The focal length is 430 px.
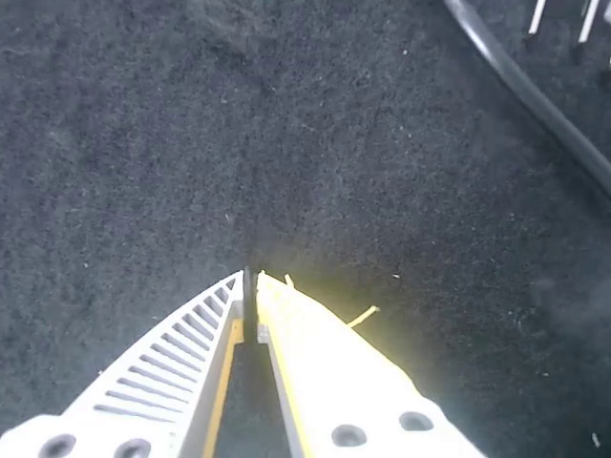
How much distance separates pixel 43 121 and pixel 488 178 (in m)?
0.131

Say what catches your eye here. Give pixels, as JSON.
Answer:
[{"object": "black cable", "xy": [535, 95]}]

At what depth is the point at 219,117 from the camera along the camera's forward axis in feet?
0.415

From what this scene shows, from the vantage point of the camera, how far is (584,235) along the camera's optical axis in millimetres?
117

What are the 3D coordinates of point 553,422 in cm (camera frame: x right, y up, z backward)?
(6.9, -5.3, -11.6)

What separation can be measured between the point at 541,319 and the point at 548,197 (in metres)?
0.033

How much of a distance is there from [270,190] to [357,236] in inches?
1.10

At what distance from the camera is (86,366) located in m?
0.128

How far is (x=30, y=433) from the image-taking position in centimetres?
6.8

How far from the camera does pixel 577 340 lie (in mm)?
116

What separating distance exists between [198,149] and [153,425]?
0.078 meters

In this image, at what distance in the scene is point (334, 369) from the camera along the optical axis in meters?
0.086

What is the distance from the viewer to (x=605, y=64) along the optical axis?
11.7 cm

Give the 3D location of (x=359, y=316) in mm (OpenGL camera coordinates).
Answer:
(18, -26, -121)

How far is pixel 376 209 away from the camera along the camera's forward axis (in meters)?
0.122
